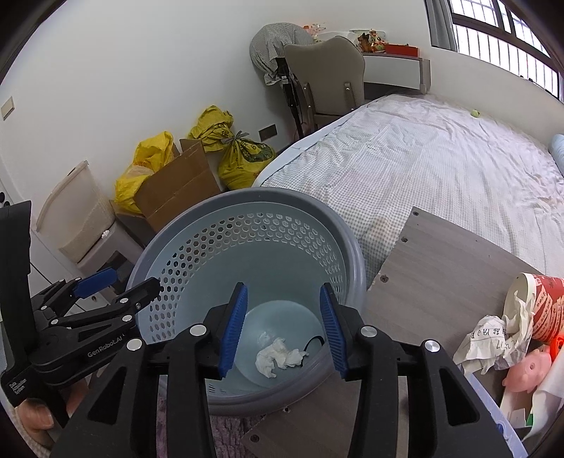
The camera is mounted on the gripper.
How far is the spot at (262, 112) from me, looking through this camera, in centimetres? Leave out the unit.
135.6
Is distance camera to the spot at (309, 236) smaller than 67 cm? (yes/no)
Yes
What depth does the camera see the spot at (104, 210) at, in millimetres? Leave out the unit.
653
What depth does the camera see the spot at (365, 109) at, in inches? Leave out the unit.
30.5
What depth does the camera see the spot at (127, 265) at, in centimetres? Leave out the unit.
103.0
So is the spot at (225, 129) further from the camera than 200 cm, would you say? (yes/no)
No
